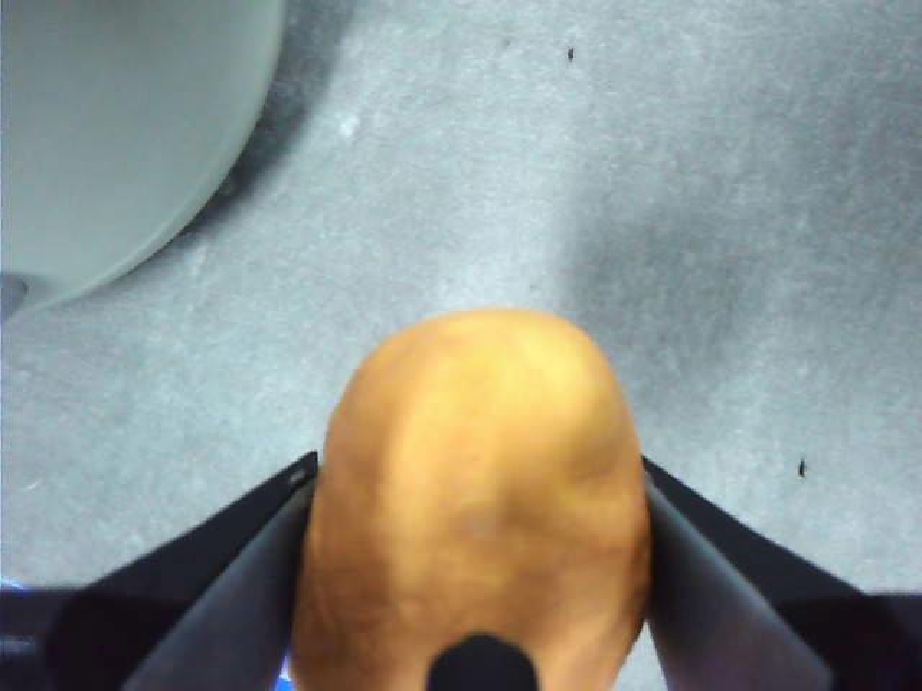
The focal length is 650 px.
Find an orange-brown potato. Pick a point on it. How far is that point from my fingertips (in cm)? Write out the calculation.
Where the fingertips would meet: at (471, 468), depth ≈ 13.4 cm
Orange-brown potato: at (481, 500), depth ≈ 8.6 cm
Ahead = object depth − fingertip depth = 8.6 − 13.4 = -4.8 cm
Right of the fingertips ≈ 0.1 cm
Down from the fingertips ≈ -0.5 cm
Total distance = √(ahead² + right² + down²) = √((-4.8)² + 0.1² + (-0.5)²) = 4.8 cm
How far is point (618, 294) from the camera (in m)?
0.235
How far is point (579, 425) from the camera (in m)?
0.093
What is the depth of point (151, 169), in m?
0.202
